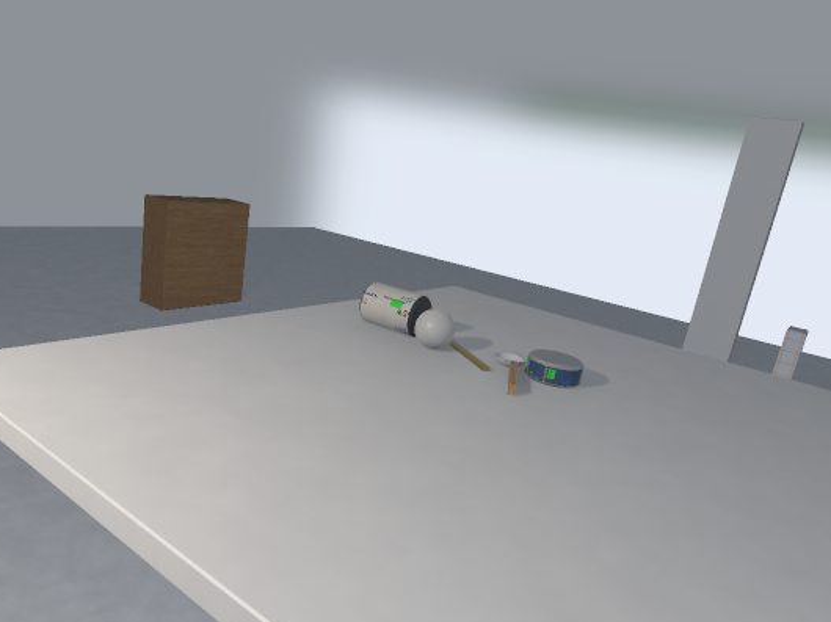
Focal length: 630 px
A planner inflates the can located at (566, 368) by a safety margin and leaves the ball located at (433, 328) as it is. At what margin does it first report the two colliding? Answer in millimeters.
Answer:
about 122 millimetres
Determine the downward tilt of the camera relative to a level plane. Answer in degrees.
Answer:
about 13°
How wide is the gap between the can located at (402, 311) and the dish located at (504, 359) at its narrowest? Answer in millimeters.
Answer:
about 137 millimetres
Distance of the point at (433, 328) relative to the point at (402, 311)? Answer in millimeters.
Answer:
about 83 millimetres
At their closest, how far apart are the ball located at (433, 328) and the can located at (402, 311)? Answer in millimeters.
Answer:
about 13 millimetres
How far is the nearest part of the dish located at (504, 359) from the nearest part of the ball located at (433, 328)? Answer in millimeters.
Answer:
about 70 millimetres
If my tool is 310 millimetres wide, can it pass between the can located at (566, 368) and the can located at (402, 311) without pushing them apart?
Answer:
no
